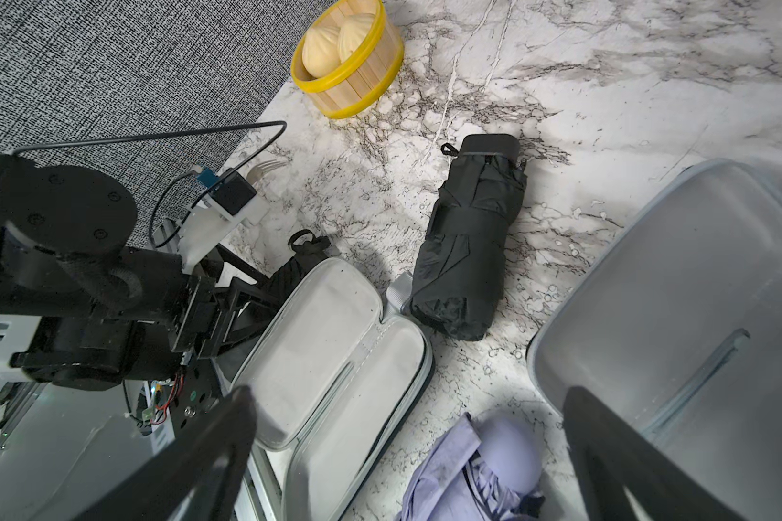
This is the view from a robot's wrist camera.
What's the along-axis gap between the gripper tips and the black umbrella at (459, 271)? 5.7 in
does the gripper's pointing line pass within 1 in of the black umbrella Nope
